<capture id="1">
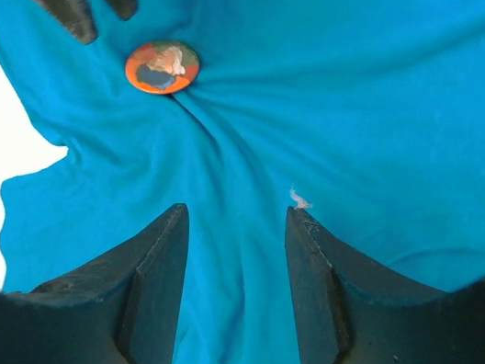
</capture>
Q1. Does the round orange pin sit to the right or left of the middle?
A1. Left

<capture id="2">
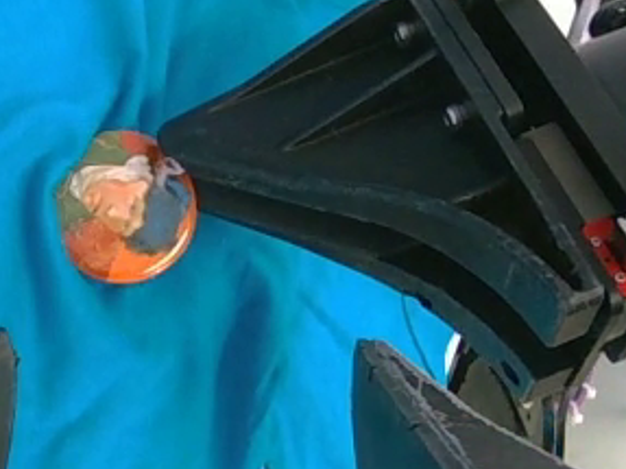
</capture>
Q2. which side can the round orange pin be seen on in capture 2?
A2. Left

